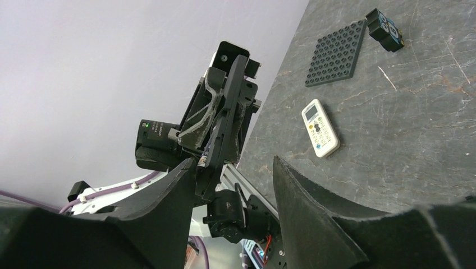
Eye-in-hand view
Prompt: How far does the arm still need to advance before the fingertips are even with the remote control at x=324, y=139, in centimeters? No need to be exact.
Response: 20 centimeters

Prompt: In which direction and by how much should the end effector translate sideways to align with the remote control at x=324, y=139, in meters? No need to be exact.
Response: Right 0.16 meters

